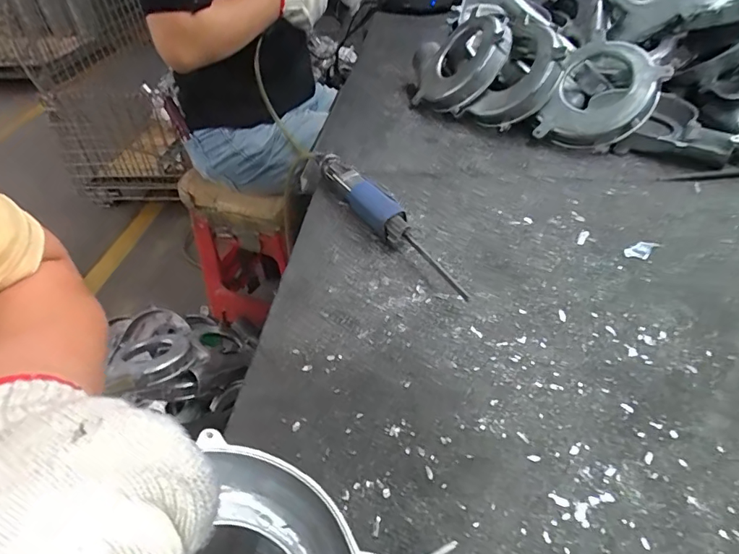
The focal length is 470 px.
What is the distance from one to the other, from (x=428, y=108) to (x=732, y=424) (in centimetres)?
56.6

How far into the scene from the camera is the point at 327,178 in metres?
0.558

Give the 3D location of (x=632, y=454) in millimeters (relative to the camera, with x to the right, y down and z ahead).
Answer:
(171, 116, 306)

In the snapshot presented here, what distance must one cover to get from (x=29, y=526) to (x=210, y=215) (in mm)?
1009

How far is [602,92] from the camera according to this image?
68.0cm

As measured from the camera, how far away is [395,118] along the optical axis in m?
0.723

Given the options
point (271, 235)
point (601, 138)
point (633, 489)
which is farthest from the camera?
point (271, 235)

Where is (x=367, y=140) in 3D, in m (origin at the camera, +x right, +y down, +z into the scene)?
(-0.003, -0.191, 0.657)

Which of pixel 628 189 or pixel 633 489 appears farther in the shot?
pixel 628 189

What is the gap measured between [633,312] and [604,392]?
9.2 cm

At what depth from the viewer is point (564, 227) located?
0.482m

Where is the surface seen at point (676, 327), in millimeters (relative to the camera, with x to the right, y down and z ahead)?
(246, 40, 377)

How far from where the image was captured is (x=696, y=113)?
2.063ft

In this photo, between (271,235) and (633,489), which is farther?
(271,235)

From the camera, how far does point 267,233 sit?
1.035m

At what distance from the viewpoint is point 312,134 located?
966 millimetres

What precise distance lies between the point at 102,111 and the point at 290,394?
167.7cm

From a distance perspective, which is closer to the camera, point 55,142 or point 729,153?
point 729,153

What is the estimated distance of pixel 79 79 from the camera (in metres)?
1.598

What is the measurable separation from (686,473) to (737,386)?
8.4cm

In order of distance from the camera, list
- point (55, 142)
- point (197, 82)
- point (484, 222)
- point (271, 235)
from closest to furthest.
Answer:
1. point (484, 222)
2. point (197, 82)
3. point (271, 235)
4. point (55, 142)

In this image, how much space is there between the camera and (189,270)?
73.00 inches

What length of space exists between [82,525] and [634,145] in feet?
2.181
